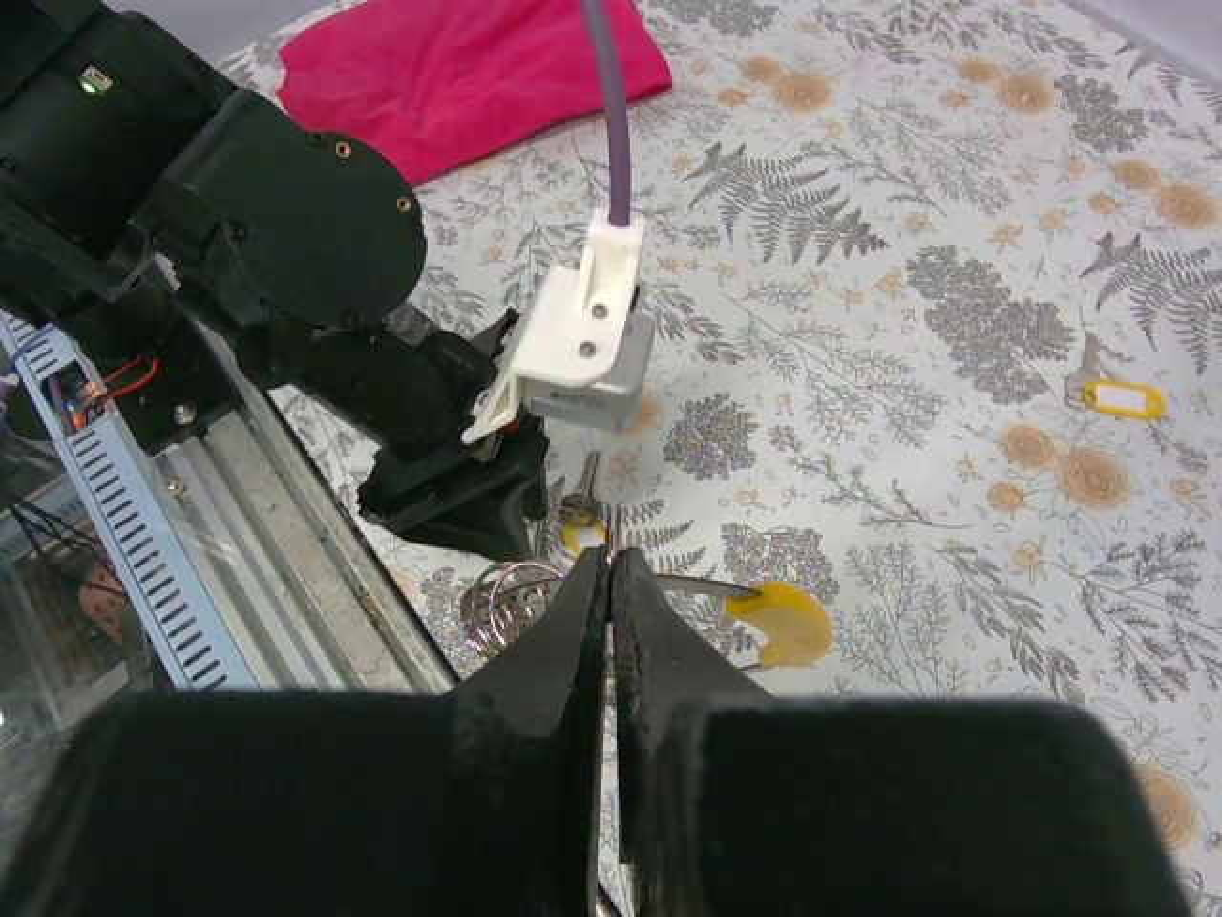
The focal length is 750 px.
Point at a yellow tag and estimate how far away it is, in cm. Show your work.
Pixel: (1110, 396)
Opposite edges: (1083, 392), (1166, 406)
Span in the image = sqrt((1166 - 1083)^2 + (406 - 392)^2) = 84 px
Physical span ≈ 4.9 cm
Distance = focal length * physical span / span in the image = 750 * 4.9 / 84 = 43.8 cm
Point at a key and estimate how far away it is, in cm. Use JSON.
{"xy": [579, 507], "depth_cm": 45.8}
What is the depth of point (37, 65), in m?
0.219
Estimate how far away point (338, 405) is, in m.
0.297
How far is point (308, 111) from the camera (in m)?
0.574
